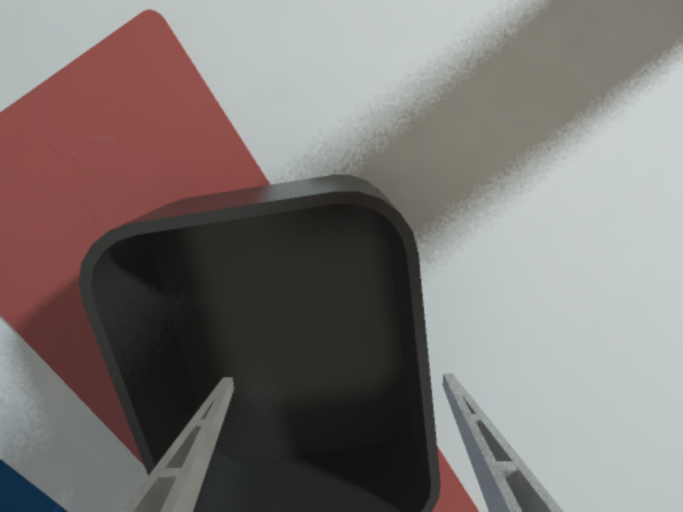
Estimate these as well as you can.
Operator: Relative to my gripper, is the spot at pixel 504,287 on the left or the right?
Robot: right
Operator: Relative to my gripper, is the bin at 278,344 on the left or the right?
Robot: left
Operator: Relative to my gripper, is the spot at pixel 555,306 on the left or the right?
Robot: right
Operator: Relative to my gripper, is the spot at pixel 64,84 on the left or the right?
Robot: left
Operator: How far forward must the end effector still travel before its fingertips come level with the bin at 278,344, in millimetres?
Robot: 116
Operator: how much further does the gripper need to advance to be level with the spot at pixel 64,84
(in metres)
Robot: 0.121
